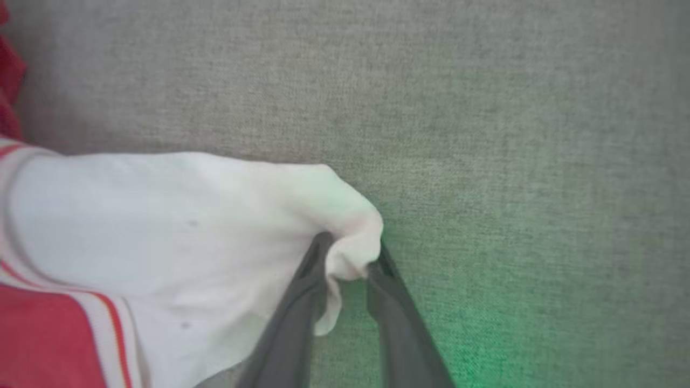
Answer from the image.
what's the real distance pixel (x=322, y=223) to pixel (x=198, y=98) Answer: 6.6 cm.
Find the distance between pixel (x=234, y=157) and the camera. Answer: 9.5 cm.
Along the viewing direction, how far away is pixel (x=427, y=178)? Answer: 9.1 cm.
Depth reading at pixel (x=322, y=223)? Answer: 8.7 cm.
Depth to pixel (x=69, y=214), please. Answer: 8.9 cm.
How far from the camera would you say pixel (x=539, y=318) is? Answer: 8.7 cm.
